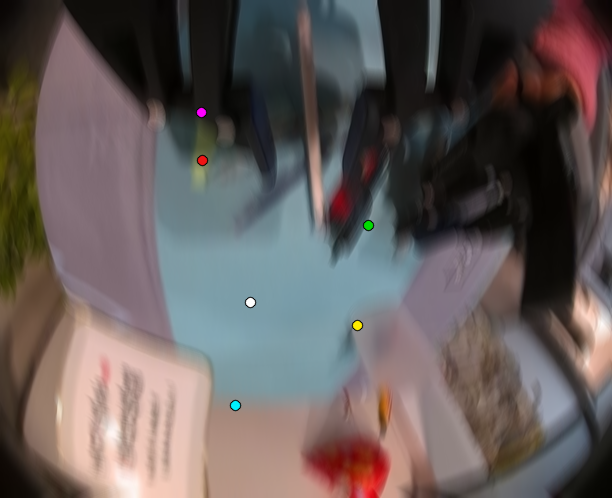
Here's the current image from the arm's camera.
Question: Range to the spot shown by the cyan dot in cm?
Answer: 47.0

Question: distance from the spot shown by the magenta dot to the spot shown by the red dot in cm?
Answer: 8.3

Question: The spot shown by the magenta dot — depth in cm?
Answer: 6.5

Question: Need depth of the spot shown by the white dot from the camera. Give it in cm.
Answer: 21.1

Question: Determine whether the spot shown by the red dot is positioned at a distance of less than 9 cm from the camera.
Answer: no

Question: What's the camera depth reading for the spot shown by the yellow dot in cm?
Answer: 24.4

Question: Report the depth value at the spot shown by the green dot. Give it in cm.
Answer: 19.5

